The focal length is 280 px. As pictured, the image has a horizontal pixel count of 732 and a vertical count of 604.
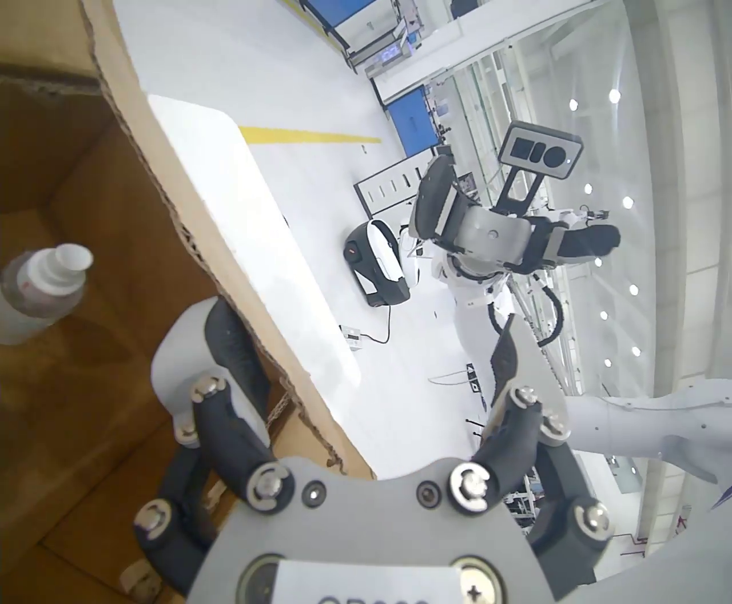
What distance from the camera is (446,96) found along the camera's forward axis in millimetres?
5457

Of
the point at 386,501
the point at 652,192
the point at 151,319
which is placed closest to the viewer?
the point at 386,501

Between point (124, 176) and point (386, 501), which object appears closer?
point (386, 501)

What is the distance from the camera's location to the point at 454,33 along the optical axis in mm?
4180

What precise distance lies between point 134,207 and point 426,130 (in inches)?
237.84

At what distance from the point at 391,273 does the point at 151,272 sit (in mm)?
1939

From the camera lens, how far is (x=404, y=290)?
2.222 meters

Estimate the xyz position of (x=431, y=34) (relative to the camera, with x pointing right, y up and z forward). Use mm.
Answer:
(989, 4483, 4314)

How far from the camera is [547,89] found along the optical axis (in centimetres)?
489.5

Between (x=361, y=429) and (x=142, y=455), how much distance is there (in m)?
1.638

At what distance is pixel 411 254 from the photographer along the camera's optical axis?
2.194 metres

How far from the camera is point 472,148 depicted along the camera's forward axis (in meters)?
5.814

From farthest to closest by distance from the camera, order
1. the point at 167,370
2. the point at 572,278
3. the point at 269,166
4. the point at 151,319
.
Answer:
1. the point at 572,278
2. the point at 269,166
3. the point at 151,319
4. the point at 167,370

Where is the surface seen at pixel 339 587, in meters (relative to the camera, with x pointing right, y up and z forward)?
(-0.006, -0.051, 0.046)

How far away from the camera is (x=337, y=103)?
10.009 feet

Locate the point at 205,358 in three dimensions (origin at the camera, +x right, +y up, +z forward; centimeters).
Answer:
(-5.2, -1.8, 8.3)

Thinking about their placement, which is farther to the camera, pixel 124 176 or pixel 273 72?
pixel 273 72

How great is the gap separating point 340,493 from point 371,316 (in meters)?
2.240

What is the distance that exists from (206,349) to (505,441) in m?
0.090

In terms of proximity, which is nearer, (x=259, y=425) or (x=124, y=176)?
(x=259, y=425)

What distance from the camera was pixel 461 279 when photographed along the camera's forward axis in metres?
0.318

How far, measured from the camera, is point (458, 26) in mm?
4118

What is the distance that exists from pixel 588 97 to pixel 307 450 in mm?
6680
